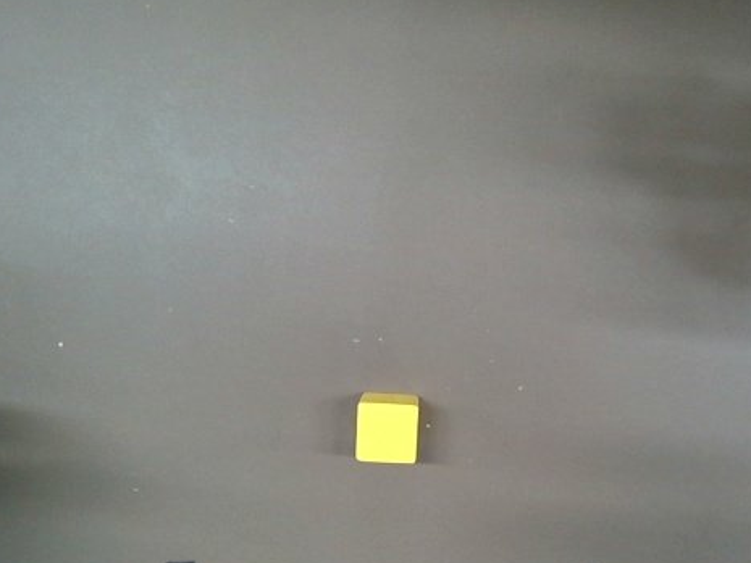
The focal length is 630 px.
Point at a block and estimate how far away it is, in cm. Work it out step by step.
Pixel: (388, 428)
Endpoints: (386, 464), (389, 394)
Size in the image = √((389 − 386)² + (464 − 394)²) = 70 px
Physical size ≈ 5.8 cm
Depth = focal length × physical size / size in the image = 630 × 5.8 / 70 = 52.2 cm
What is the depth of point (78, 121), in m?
0.54
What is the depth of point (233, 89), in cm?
53.5
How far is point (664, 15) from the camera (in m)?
0.52
